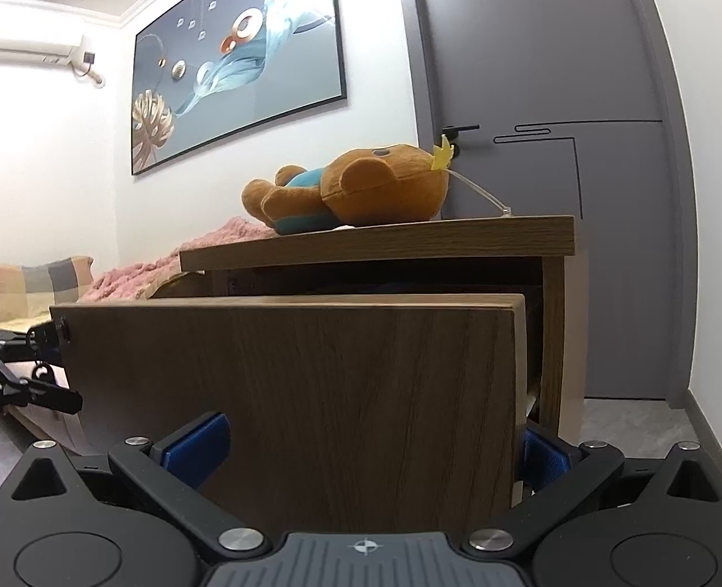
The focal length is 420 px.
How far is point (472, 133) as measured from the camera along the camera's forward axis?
1381 mm

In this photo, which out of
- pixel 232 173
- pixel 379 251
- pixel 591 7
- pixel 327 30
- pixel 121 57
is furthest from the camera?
pixel 121 57

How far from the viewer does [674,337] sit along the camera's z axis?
3.717 feet

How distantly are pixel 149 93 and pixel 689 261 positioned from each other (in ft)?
8.79

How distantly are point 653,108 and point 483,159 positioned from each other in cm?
64.8

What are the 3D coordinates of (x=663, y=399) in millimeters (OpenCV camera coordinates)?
(1070, 361, 1184)

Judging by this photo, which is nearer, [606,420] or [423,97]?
[606,420]

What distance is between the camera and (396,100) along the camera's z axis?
1.44m

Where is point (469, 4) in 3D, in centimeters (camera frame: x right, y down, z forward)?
(39.5, -108.4, 127.9)

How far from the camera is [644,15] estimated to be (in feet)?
3.10

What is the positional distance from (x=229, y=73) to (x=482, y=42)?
1151 millimetres

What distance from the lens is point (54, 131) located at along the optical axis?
1.94 m

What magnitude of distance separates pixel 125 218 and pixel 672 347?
2836 mm

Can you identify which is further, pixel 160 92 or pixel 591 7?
pixel 160 92

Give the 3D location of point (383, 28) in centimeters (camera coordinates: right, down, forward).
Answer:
(8.0, -102.1, 140.3)

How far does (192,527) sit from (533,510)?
0.06 meters

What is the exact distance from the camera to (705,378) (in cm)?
91.8

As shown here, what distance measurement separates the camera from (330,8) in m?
1.46

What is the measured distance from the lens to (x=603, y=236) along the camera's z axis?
1.23 m

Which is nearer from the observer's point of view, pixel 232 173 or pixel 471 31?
pixel 471 31

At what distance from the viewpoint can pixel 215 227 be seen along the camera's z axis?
1947 mm

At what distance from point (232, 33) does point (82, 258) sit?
1.49 metres

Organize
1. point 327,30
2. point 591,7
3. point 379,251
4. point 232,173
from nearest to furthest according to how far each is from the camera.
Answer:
1. point 379,251
2. point 591,7
3. point 327,30
4. point 232,173
